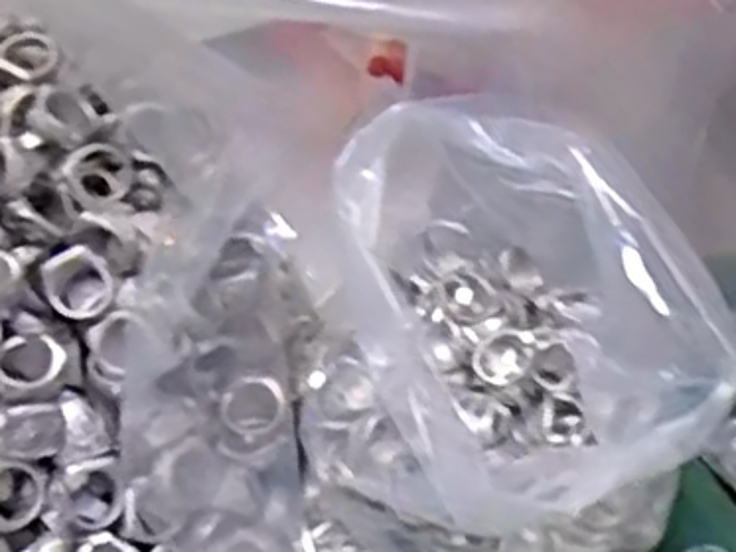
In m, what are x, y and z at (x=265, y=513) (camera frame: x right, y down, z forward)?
(-0.040, 0.093, 0.465)

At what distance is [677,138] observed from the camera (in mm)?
518

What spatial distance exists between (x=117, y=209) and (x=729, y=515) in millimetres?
280

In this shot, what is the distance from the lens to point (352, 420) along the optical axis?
410mm

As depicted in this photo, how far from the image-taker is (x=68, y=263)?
446 mm

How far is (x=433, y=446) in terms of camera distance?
38.5cm

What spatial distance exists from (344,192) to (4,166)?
13.2 cm

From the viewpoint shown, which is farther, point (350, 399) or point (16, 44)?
point (16, 44)

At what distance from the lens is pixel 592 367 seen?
41.0 cm

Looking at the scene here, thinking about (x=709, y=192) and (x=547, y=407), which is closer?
(x=547, y=407)

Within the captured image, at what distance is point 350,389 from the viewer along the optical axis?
40.7cm

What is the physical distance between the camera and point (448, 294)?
44.0cm

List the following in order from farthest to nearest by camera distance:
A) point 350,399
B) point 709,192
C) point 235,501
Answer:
point 709,192, point 235,501, point 350,399

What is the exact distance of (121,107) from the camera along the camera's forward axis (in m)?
0.498

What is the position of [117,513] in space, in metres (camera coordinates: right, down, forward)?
(-0.093, 0.089, 0.439)

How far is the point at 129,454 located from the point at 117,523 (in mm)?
26

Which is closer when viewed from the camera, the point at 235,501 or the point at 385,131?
the point at 385,131

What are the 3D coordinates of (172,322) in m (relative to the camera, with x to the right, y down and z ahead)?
(-0.075, 0.018, 0.451)

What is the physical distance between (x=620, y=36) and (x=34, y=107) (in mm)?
274

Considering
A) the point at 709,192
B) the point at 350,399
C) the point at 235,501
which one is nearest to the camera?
the point at 350,399

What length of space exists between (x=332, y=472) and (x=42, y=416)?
10.5 centimetres

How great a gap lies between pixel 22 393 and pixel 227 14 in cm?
22.8

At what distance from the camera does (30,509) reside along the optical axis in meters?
0.431
